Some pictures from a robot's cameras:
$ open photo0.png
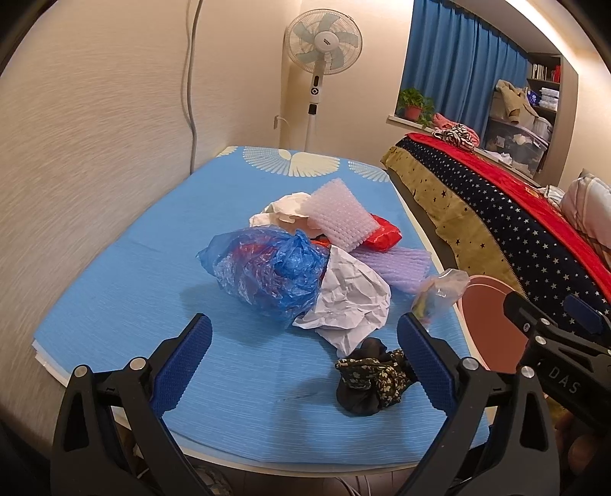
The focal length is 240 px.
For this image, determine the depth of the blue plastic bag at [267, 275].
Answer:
17.3 centimetres
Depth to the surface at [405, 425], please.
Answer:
13.6 centimetres
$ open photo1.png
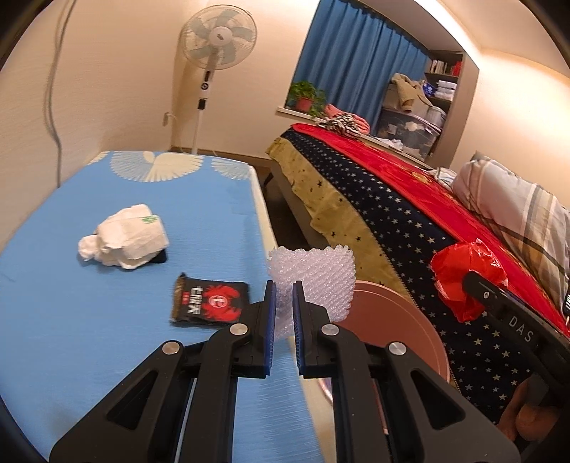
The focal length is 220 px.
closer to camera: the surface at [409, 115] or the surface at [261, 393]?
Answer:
the surface at [261, 393]
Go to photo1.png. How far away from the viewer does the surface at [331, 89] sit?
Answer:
194.7 centimetres
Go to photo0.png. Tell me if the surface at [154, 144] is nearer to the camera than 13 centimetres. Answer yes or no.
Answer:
no
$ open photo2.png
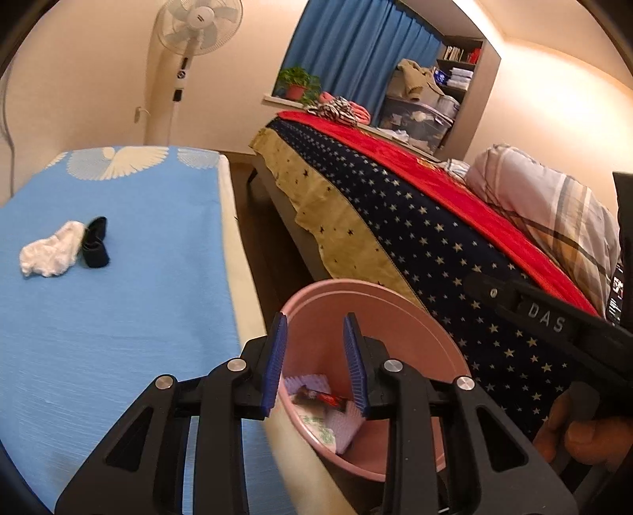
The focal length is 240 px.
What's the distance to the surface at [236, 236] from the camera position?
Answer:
28.1 centimetres
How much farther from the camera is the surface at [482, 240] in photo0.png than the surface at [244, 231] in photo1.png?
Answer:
11.9 centimetres
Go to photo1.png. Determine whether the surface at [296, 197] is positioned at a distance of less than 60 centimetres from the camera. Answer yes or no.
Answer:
no
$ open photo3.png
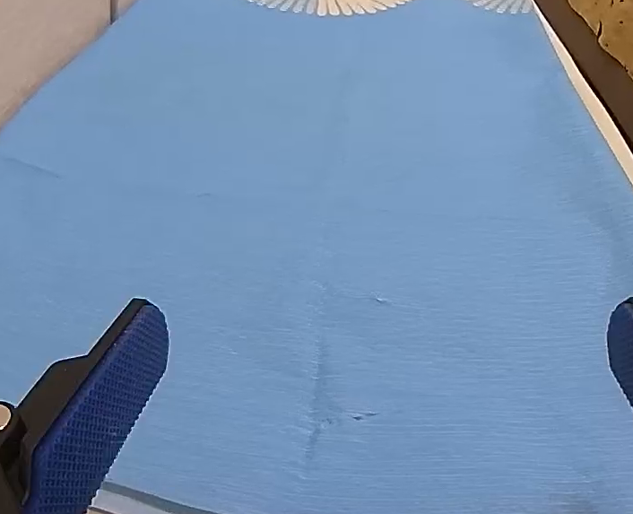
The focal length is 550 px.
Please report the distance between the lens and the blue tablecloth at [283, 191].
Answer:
33.4 centimetres
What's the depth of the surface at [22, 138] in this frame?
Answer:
35.2 centimetres
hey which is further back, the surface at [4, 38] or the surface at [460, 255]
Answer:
the surface at [4, 38]
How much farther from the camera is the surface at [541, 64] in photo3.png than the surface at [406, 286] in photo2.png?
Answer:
11.0 centimetres
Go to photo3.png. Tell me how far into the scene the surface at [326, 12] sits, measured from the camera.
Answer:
55.4 centimetres
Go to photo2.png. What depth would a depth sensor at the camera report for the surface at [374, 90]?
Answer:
204.2 centimetres
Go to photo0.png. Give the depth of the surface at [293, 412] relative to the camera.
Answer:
14.4 centimetres
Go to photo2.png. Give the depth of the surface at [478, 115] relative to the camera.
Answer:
190.8 centimetres
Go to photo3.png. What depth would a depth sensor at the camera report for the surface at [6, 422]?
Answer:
7.4 centimetres
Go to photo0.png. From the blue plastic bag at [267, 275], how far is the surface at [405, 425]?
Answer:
16.7 centimetres
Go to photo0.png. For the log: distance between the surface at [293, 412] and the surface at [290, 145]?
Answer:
169.2 centimetres
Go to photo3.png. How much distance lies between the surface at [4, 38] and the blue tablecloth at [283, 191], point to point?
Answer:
24.8 centimetres
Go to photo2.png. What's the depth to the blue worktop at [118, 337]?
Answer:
13.6 centimetres
